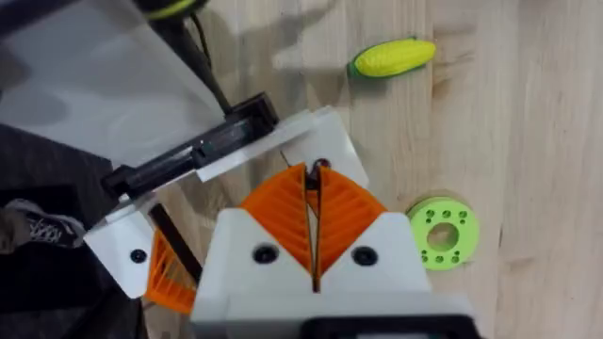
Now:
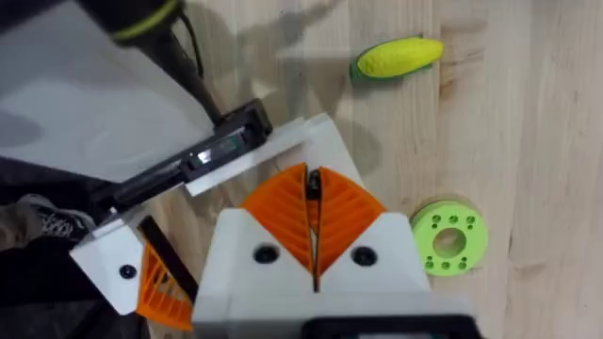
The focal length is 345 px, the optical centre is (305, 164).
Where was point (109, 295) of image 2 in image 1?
[121, 279]
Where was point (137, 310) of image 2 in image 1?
[146, 294]
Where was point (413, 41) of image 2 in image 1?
[407, 42]
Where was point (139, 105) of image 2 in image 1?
[163, 90]
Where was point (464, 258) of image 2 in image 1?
[457, 252]
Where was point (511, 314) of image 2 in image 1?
[502, 307]
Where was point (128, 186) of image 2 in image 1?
[142, 172]
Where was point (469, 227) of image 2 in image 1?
[461, 222]
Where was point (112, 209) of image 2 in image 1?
[124, 196]
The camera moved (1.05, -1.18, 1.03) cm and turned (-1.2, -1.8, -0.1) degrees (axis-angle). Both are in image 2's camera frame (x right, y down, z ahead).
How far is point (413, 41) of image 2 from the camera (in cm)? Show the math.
In image 1: (407, 42)
Lens distortion: small
Corrected for the turn = (407, 42) rotated by (1.2, 1.8, 0.1) degrees = (420, 33)
Shift in y = 33 - 41 = -8 px, too small to triangulate
Estimated depth: about 33.7 cm
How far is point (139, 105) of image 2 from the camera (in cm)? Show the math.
In image 1: (163, 90)
Lens distortion: small
Corrected for the turn = (163, 90) rotated by (1.2, 1.8, 0.1) degrees = (175, 83)
Shift in x = 175 - 139 = 36 px
Pixels from centre = 175 - 305 = -130 px
Depth = (focal length * move right - pixels from centre * move ahead) / shift = (345 * 1.05 - (-130) * 1.03) / 36 = (362.25 - (-133.9)) / 36 = 496.15 / 36 = 13.8 cm
